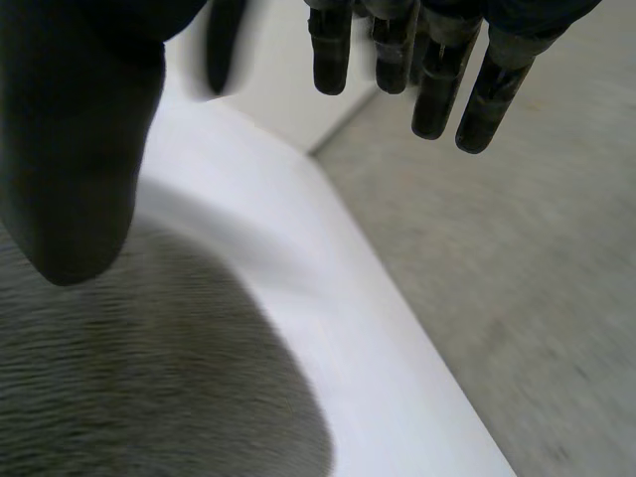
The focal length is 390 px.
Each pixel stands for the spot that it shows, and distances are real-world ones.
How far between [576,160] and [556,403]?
370 millimetres

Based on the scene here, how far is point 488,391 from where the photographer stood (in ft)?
2.079

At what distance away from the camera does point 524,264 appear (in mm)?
625

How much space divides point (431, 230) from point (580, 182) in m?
0.245

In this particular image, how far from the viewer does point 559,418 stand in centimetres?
57.1

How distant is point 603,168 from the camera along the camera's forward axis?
1.889ft

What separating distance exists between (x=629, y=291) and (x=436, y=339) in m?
0.293

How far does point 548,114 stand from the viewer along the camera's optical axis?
0.630 m

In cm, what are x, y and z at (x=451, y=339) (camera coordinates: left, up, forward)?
(-23.7, -18.0, 67.4)

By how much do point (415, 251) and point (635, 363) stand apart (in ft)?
1.173

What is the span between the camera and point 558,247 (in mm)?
599

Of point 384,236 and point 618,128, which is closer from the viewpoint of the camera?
point 618,128

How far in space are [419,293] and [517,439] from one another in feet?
0.887

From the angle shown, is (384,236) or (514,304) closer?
(514,304)

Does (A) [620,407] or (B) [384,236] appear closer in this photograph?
(A) [620,407]

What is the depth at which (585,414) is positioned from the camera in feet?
1.815

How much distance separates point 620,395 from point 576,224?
0.244 metres

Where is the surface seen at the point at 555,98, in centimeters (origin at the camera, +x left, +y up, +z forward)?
(-38.9, 22.0, 62.7)

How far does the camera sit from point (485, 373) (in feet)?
2.100

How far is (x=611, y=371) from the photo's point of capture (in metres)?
0.541

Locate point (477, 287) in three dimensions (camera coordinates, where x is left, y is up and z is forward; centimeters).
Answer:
(-27.8, -9.0, 66.5)
